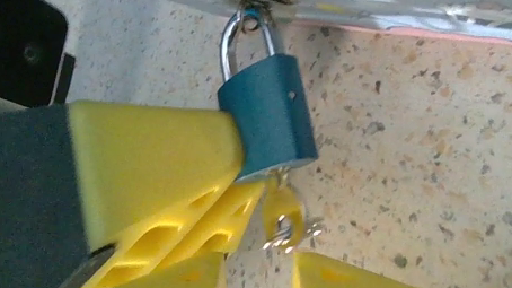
The padlock located at (x=270, y=118) is the target. How far do I shift sideways and vertically to align?
Answer: right 3 mm / up 26 mm
How much farther forward along the tool axis is the padlock located at (x=270, y=118) than the fingertips?
Answer: 21 mm
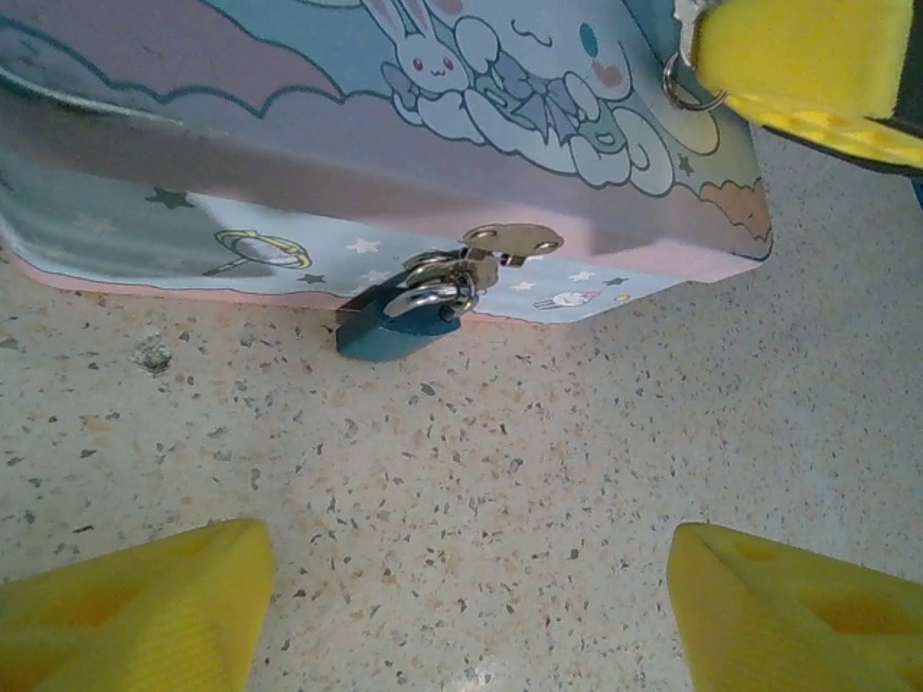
The small dark-blue padlock located at (x=395, y=320) is the target. How far do I shift sideways and vertically to align?
Answer: left 18 mm / up 17 mm
How much farther forward along the tool axis is the small dark-blue padlock located at (x=395, y=320) than the fingertips?
Answer: 54 mm
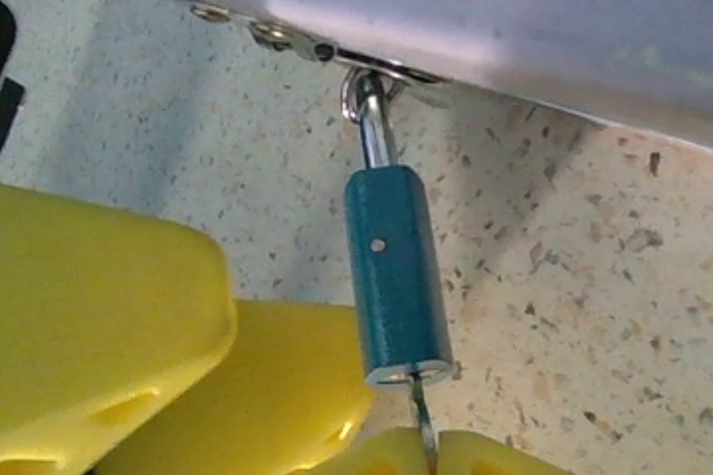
The padlock located at (x=393, y=268) is the target. How far do I shift sideways and vertically to align?
Answer: left 5 mm / up 22 mm
How much farther forward along the tool axis is the padlock located at (x=393, y=268) than the fingertips?
Answer: 11 mm
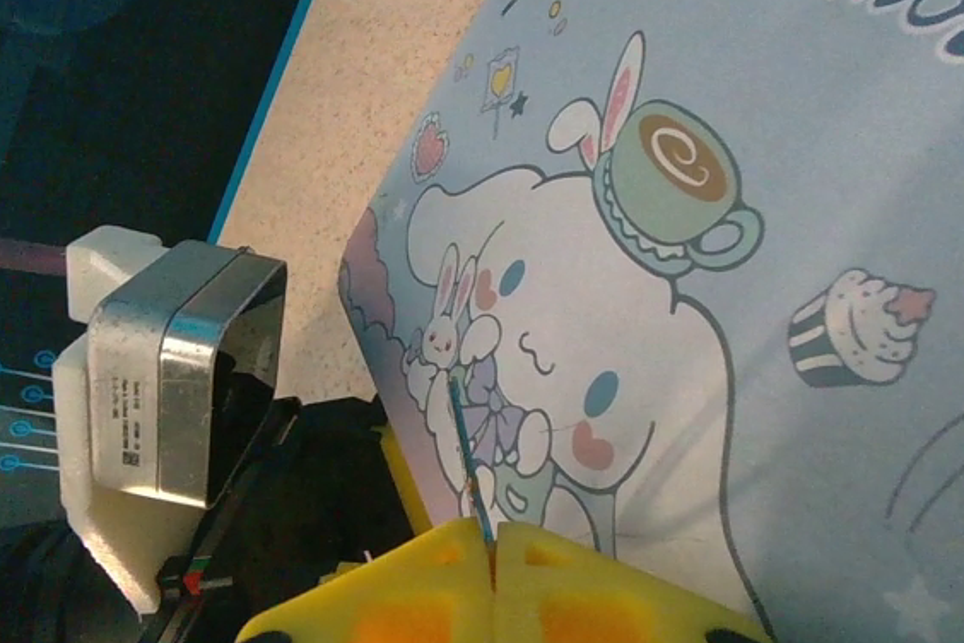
How much farther forward along the tool axis is the key located at (x=465, y=448) than the fingertips?
Answer: 36 mm
